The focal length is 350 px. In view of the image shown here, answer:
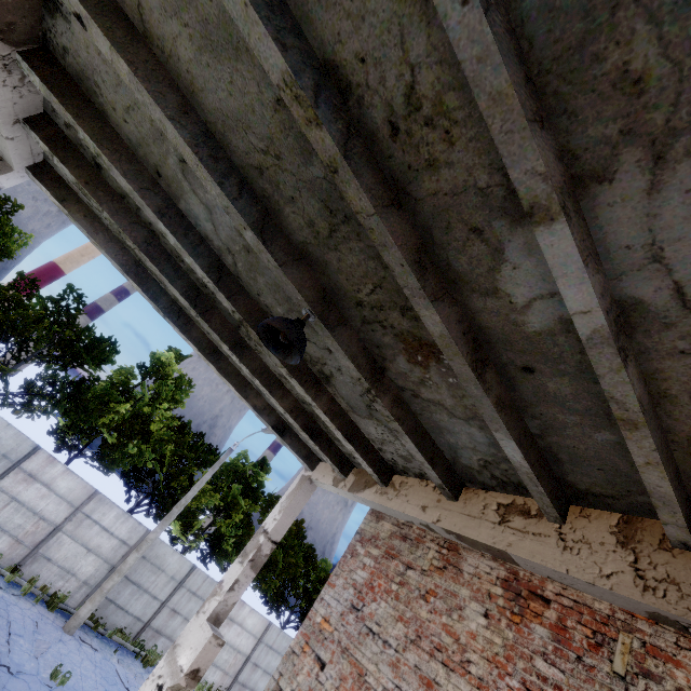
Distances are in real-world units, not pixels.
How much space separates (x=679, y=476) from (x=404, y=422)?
2.41 meters

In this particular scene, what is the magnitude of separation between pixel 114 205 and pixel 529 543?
6.39m

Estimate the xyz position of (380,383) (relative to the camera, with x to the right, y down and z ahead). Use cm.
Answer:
(40, 44, 397)

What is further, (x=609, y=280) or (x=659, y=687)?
(x=659, y=687)

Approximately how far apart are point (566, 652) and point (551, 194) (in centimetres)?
435

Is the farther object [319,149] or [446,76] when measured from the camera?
[319,149]

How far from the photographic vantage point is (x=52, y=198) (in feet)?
16.3

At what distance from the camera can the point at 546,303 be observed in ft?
8.13

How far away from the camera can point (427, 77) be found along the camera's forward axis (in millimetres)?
1974

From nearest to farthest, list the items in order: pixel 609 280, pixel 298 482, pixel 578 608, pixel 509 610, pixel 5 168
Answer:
pixel 609 280 < pixel 578 608 < pixel 509 610 < pixel 5 168 < pixel 298 482

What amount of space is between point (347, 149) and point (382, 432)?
3780mm

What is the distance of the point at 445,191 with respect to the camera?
7.66 ft

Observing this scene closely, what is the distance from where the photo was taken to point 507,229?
2.28 metres

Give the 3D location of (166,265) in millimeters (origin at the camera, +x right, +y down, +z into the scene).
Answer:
(-2481, -1117, 4797)

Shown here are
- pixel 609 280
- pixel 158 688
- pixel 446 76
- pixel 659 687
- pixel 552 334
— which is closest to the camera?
pixel 446 76

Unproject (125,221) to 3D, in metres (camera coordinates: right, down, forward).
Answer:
(-2.89, -1.63, 4.55)

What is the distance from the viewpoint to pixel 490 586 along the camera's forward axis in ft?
14.1

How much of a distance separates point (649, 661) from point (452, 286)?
382 centimetres

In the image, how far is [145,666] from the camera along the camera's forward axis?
14.8m

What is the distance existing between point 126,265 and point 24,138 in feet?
5.95

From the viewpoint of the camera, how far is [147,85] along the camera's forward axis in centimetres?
276

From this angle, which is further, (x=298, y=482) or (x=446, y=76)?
(x=298, y=482)

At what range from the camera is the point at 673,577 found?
2879 mm
